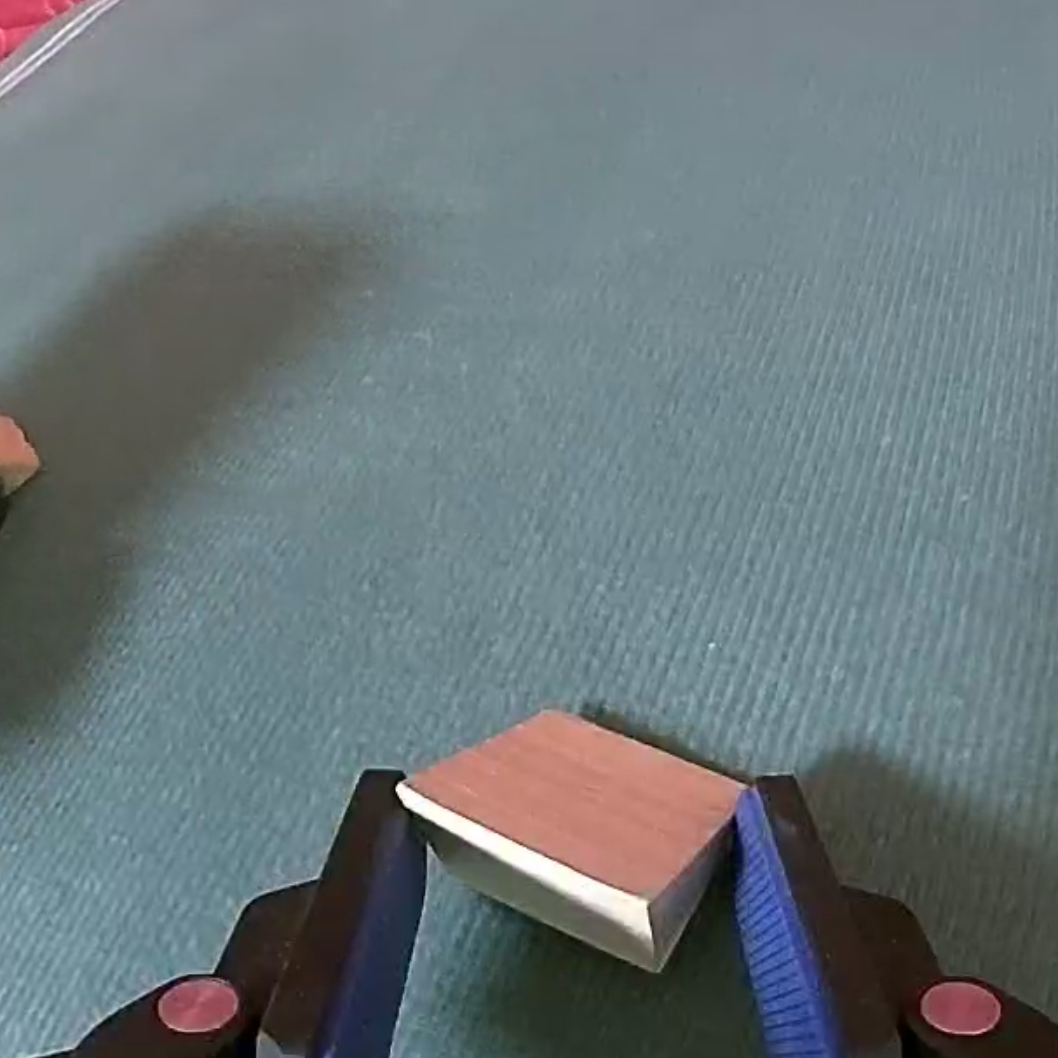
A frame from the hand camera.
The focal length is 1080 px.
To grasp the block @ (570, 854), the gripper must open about 3.4 cm.
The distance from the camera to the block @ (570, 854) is 10.9 cm.
